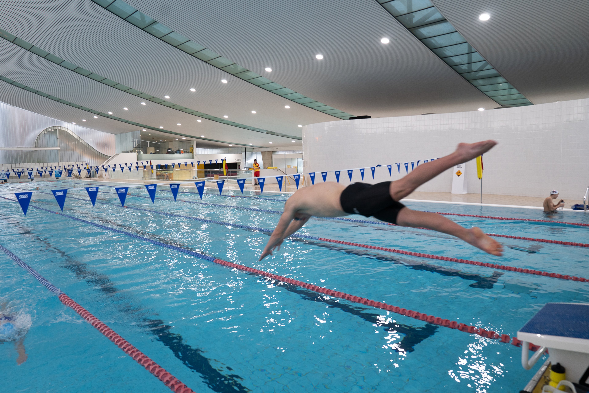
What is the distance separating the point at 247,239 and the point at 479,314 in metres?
4.20

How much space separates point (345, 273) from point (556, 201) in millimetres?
7604

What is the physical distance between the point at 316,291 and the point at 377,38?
365 inches

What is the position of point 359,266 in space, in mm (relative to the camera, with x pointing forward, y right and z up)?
(4887, 895, -955)

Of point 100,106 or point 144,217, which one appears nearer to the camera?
point 144,217

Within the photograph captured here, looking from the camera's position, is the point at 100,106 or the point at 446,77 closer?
the point at 446,77

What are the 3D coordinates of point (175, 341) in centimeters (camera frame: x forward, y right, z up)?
(301, -101, -123)

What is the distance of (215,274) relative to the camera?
4.71 metres

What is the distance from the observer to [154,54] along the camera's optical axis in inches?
568

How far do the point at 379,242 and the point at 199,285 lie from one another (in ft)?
10.5

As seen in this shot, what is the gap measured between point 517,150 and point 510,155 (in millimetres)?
230

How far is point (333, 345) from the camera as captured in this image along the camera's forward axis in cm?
288

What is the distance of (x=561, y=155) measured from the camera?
34.7ft

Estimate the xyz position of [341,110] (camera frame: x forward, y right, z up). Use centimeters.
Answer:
(2106, 279, 506)

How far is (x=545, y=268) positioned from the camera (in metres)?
4.55

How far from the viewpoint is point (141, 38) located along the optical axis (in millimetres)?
13102

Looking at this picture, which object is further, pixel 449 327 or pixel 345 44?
pixel 345 44

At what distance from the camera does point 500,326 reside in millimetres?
3070

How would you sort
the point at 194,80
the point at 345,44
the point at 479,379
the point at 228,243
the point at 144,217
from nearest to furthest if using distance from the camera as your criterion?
1. the point at 479,379
2. the point at 228,243
3. the point at 144,217
4. the point at 345,44
5. the point at 194,80

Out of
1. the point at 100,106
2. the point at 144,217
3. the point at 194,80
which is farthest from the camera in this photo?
the point at 100,106

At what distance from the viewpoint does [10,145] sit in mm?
34000

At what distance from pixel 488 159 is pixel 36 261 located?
1243 cm

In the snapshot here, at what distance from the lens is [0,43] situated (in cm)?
1524
